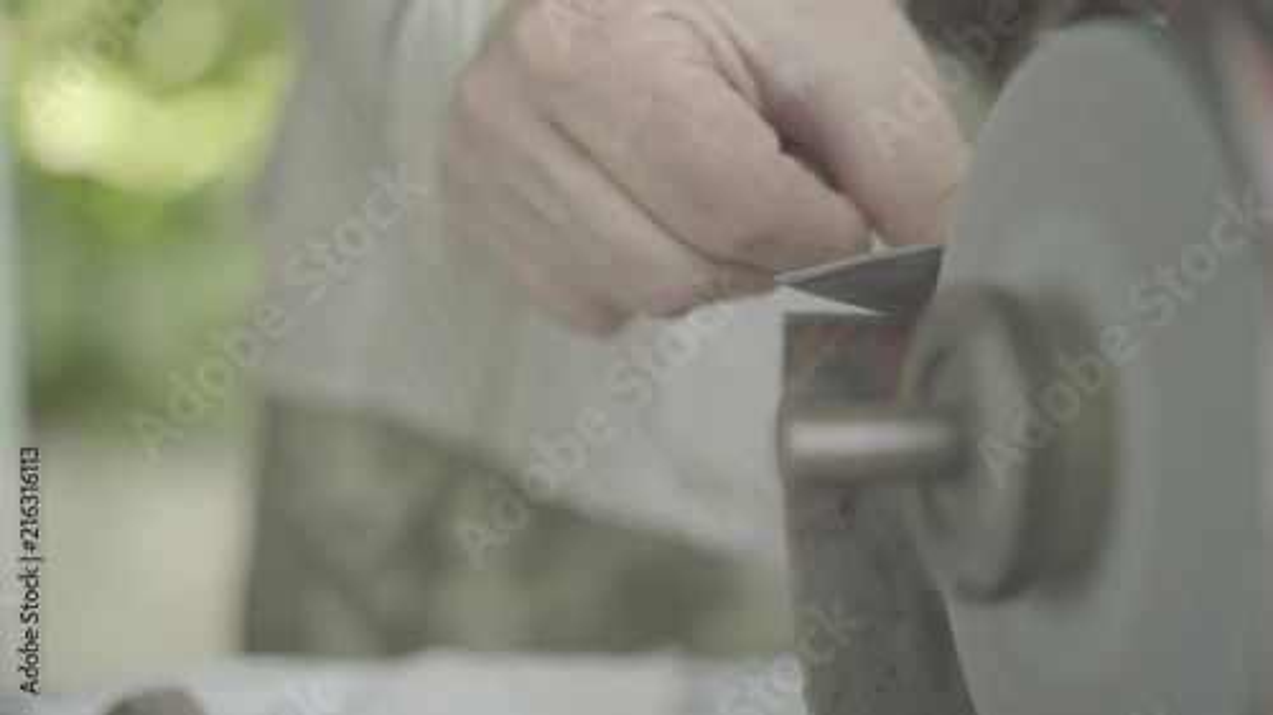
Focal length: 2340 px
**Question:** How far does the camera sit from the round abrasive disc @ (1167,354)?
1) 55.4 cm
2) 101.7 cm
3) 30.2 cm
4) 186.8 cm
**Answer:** 1) 55.4 cm

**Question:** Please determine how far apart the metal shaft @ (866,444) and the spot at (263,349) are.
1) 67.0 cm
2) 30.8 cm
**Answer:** 2) 30.8 cm

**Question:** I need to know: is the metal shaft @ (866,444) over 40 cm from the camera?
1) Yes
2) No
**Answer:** 1) Yes

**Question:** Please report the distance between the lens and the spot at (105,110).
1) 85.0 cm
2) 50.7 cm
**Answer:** 1) 85.0 cm

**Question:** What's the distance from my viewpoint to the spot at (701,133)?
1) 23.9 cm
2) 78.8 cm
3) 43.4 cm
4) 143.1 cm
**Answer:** 2) 78.8 cm

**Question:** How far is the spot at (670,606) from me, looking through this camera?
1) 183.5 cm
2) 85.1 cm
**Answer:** 2) 85.1 cm

